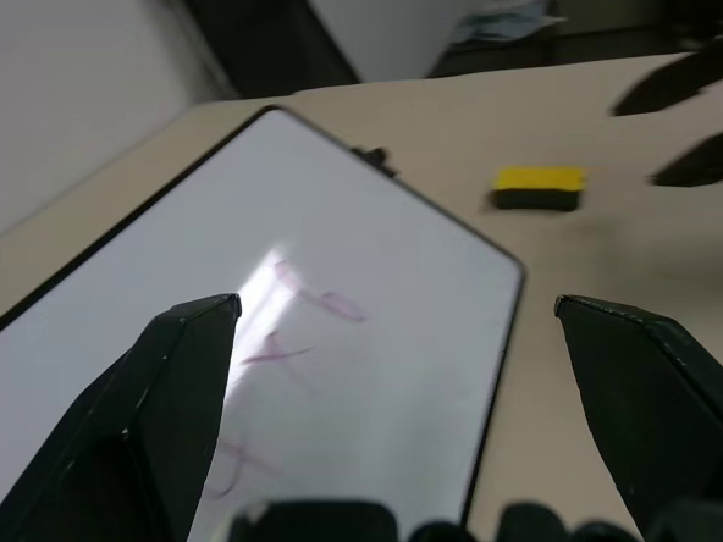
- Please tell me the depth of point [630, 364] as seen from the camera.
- The depth is 7.7 centimeters.
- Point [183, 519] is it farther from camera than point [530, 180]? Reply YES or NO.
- NO
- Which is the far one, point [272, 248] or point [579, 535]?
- The farther one is point [272, 248].
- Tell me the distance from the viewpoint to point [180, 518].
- It's 7.0 centimeters away.
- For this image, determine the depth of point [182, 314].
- Point [182, 314] sits about 8.0 centimeters away.
